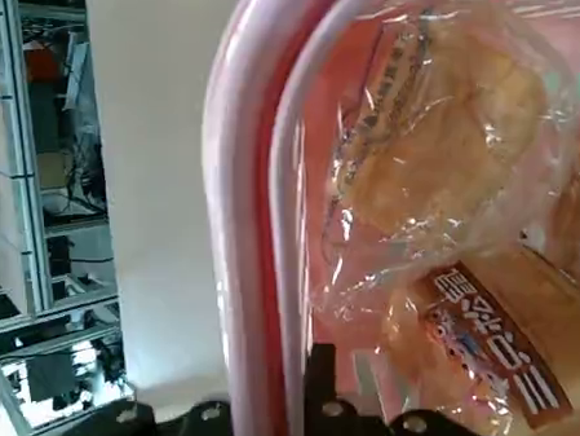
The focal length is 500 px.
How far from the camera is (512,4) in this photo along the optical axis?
0.191 metres

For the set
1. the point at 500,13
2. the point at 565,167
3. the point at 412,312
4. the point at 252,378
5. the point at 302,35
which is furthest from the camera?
the point at 412,312

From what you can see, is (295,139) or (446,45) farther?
(446,45)

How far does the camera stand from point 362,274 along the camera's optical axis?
245 millimetres

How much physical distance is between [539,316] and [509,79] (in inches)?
4.19

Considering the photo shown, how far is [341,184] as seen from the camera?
0.229 m

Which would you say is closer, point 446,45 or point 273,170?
point 273,170

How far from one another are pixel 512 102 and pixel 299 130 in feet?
0.530

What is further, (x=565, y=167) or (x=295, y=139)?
(x=565, y=167)

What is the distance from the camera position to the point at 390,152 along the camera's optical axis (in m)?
0.222

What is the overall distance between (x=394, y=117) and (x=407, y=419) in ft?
0.465

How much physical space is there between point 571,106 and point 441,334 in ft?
0.387

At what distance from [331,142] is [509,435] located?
0.139m

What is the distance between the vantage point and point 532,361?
0.677 ft

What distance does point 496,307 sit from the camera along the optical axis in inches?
9.06

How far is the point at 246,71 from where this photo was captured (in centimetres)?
7.5

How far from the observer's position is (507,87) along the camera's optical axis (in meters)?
0.206

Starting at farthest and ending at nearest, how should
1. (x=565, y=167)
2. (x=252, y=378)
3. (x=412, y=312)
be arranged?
(x=412, y=312), (x=565, y=167), (x=252, y=378)

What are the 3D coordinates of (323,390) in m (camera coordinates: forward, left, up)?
(0.124, -0.008, -0.042)

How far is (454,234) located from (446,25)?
9.6 cm

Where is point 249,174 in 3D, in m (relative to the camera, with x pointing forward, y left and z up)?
(0.081, 0.006, 0.007)

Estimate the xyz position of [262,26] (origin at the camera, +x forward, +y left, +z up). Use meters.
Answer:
(0.073, 0.004, 0.028)

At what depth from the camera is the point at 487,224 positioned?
0.758 ft
